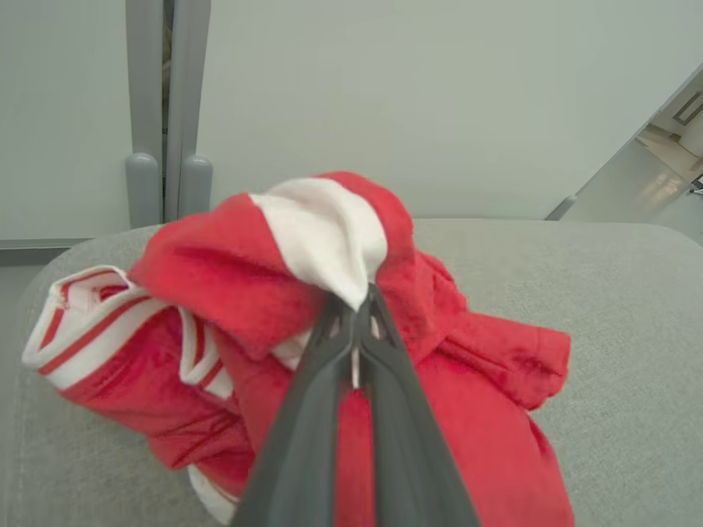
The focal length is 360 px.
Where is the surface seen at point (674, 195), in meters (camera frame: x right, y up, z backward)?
(2.188, 0.461, -2.402)

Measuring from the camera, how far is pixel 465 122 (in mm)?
625

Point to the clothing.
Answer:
(225, 292)

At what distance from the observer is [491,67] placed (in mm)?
562

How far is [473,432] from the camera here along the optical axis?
0.420 feet

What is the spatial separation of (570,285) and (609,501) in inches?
8.82

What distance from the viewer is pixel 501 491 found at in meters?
0.118

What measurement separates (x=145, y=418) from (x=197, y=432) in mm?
19

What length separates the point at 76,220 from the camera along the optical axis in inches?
19.69

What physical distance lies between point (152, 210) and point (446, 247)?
1.402 ft

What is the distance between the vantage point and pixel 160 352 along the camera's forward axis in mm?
122

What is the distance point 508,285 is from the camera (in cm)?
33.9

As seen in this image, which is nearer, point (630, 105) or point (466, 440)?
point (466, 440)

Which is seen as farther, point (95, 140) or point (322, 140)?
point (322, 140)

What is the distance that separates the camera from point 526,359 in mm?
150

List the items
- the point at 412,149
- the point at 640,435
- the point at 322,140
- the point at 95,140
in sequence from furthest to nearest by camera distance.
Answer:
the point at 412,149
the point at 322,140
the point at 95,140
the point at 640,435

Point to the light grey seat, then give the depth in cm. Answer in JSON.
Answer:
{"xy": [641, 330], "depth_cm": 35.6}

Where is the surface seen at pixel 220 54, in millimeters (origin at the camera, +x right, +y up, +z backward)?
(-152, 242, -421)

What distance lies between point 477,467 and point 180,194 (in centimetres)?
53.2
